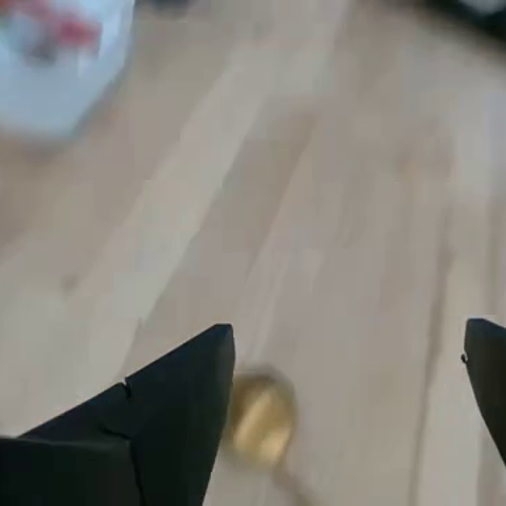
| gripper advance to level with the golden wooden spoon | 108 millimetres. |
| gripper-frame up/down to the golden wooden spoon | Down by 116 millimetres. |
| the golden wooden spoon horizontal side vs hand | Left. |
